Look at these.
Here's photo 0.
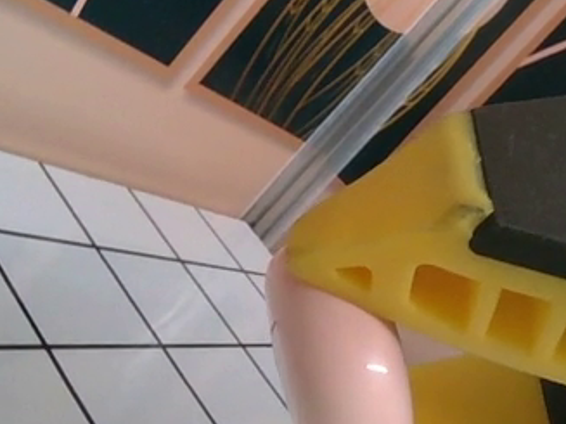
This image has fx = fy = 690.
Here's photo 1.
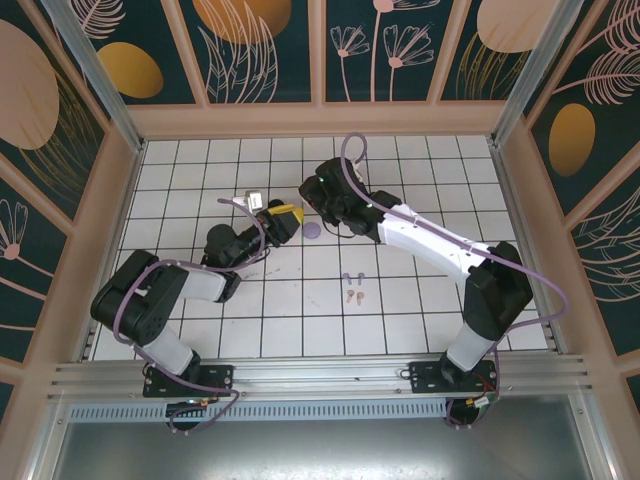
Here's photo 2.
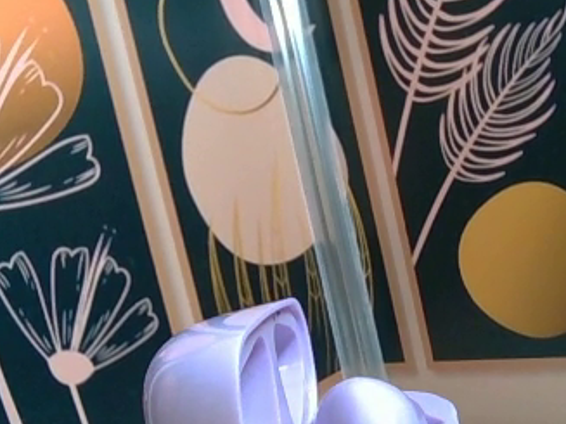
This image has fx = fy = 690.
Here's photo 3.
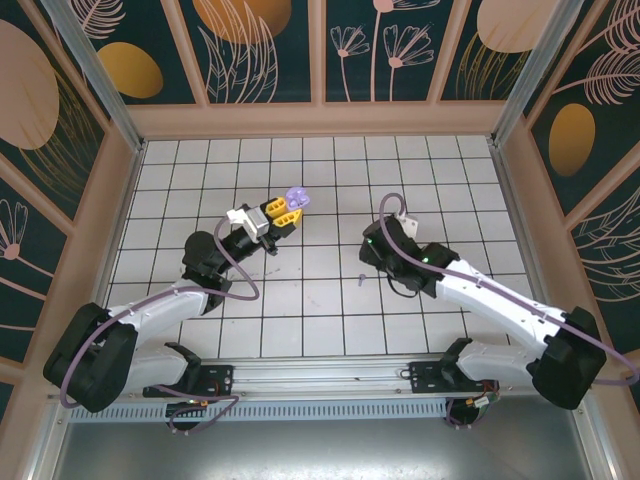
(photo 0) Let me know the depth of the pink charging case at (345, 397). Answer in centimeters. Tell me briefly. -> Roughly 10.9 cm.
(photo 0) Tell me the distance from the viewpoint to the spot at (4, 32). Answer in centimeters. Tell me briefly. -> Close to 53.4 cm.
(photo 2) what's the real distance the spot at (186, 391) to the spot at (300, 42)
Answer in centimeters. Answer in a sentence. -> The distance is about 84.1 cm.
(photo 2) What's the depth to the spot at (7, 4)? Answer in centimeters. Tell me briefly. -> Roughly 64.2 cm.
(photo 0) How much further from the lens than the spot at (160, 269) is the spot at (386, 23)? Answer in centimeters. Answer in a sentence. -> Depth difference is 20.0 cm.
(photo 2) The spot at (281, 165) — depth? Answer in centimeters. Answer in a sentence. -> Its depth is about 87.5 cm.
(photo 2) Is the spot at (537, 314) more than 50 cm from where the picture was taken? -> yep
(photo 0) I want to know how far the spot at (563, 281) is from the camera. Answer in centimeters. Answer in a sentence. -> The camera is 9.1 cm from the spot at (563, 281).
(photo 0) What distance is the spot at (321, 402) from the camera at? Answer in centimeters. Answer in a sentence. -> It's about 11.0 cm away.
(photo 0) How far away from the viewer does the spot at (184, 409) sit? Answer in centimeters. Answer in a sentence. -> I'd estimate 45.3 cm.
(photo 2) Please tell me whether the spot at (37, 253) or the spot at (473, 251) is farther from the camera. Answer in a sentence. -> The spot at (473, 251) is deeper.
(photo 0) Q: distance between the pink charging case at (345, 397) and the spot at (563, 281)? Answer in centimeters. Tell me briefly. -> Straight line: 4.0 cm.
